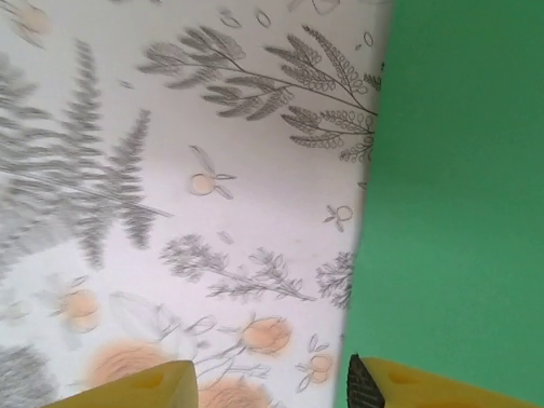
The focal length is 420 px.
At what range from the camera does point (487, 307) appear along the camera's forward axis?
0.546 ft

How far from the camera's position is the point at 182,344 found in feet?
0.547

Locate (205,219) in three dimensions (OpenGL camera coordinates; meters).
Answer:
(-0.024, -0.006, -0.153)

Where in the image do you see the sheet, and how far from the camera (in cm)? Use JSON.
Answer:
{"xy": [494, 174], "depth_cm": 15.2}

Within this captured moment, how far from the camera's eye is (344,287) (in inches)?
6.38

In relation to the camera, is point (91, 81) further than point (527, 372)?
No

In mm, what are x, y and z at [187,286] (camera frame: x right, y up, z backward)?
(-32, -31, -160)

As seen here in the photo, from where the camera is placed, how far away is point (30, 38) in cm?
13.5

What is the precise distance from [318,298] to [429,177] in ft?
0.200

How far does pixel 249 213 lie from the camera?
0.501 ft

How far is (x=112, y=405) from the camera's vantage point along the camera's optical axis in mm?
68

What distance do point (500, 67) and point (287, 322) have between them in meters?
0.119

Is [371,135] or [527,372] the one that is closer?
[371,135]

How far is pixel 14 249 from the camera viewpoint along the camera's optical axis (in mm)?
153

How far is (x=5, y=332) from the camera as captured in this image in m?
0.163

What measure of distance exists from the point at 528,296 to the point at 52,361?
0.193m

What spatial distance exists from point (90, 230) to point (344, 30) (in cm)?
11.2

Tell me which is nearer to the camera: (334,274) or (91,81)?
(91,81)
